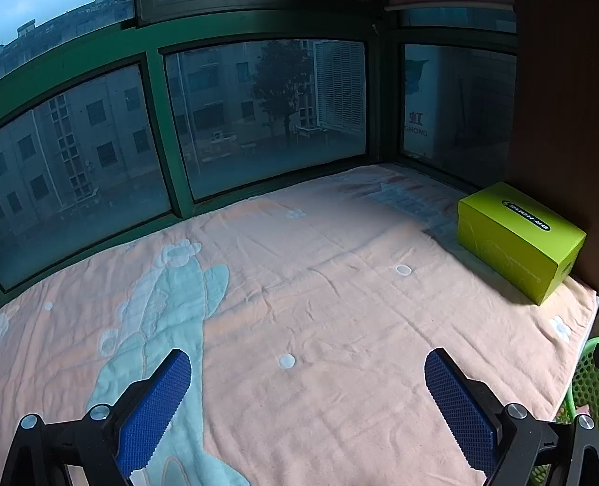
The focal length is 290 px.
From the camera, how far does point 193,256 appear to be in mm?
521

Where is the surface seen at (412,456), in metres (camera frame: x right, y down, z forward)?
(0.106, 0.197, 0.201)

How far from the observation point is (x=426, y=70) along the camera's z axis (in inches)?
26.56

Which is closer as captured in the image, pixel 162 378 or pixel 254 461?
pixel 162 378

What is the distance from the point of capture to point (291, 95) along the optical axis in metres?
0.691

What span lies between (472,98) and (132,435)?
2.784 feet

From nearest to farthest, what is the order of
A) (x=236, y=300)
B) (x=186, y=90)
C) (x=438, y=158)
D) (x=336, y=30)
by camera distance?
(x=236, y=300)
(x=186, y=90)
(x=336, y=30)
(x=438, y=158)

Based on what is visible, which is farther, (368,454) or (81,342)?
(81,342)

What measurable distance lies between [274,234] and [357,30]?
0.613 metres

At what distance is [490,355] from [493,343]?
2.1 centimetres

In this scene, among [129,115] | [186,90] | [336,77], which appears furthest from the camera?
[336,77]

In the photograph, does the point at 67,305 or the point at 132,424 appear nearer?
the point at 132,424

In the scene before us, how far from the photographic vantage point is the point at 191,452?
0.731 ft

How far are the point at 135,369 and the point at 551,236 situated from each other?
2.055ft

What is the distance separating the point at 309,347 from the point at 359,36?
2.603ft

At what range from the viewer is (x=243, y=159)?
714 mm

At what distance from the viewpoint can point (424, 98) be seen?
73.8 cm

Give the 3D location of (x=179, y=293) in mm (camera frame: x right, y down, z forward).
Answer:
(-194, 78, 436)

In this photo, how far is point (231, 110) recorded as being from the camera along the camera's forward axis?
0.635 meters

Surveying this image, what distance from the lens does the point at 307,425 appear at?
247mm

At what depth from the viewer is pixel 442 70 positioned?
0.626 meters

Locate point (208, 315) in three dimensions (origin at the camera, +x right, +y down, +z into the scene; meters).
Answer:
(-0.129, 0.101, 0.389)

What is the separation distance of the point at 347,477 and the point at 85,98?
0.768 m
